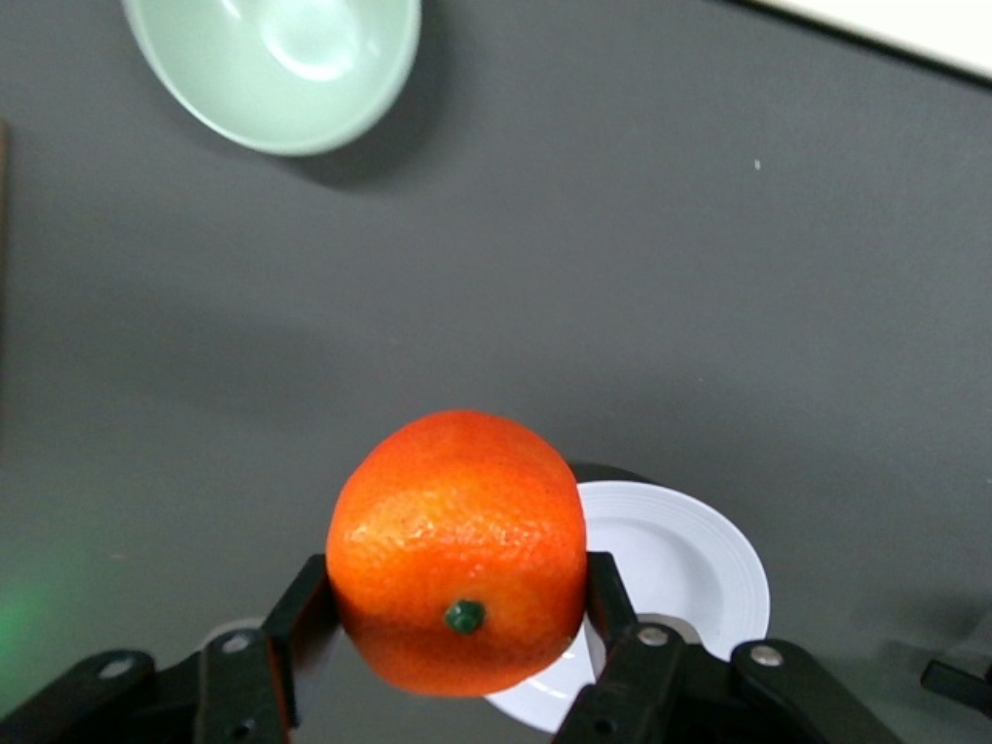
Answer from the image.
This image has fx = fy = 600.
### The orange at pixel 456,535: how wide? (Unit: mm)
61 millimetres

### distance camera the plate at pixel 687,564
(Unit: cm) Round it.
41 centimetres

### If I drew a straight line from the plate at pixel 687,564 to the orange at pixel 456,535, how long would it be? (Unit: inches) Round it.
13 inches

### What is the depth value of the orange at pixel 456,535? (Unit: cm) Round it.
13 centimetres

